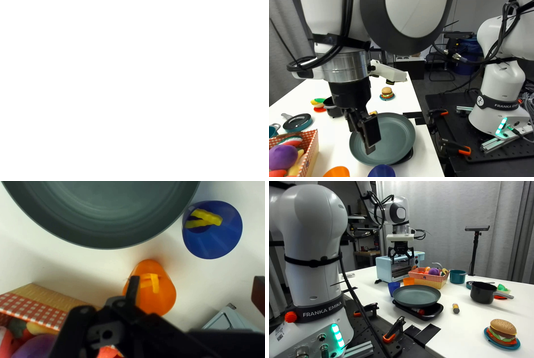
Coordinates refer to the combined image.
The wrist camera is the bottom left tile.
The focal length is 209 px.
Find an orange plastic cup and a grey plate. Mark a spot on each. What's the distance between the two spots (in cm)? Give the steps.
Orange plastic cup: at (158, 301), depth: about 33.2 cm
Grey plate: at (100, 198), depth: about 29.9 cm
Gap in the image plane: about 17.5 cm
Depth gap = 33.2 - 29.9 = 3.3 cm
Total distance = sqrt(gap in the image plane^2 + depth gap^2) = sqrt(17.5^2 + 3.3^2) = 17.8 cm
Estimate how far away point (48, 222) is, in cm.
27.1
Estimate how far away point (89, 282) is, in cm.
36.9
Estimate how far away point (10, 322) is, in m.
0.33
